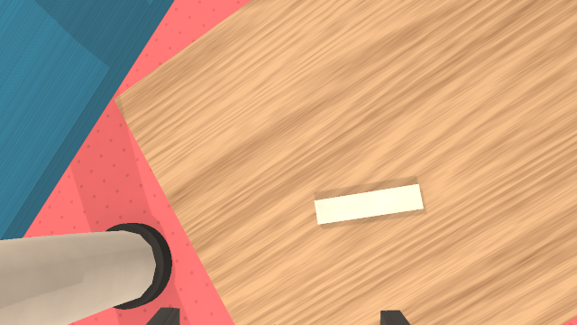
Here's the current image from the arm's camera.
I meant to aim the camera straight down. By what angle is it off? 14 deg
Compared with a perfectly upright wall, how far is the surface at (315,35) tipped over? 90 deg
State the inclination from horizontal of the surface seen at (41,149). 90 deg
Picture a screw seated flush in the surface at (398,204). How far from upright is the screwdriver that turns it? 0 deg
